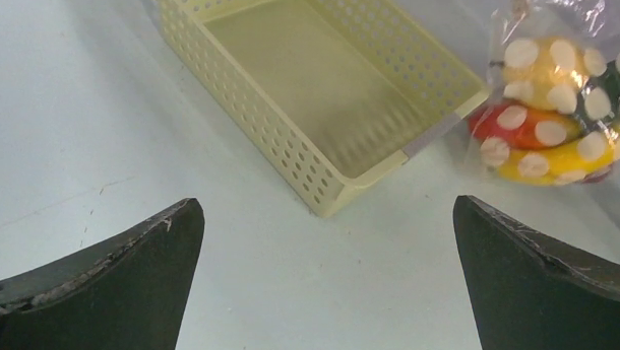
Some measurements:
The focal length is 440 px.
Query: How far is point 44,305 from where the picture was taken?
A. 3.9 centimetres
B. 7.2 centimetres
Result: B
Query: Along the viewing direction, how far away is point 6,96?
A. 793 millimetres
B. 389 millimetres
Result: B
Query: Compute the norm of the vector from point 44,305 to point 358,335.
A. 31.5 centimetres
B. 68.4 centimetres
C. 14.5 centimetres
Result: A
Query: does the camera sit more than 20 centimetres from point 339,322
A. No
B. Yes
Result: B
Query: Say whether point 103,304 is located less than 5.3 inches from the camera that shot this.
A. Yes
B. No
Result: A
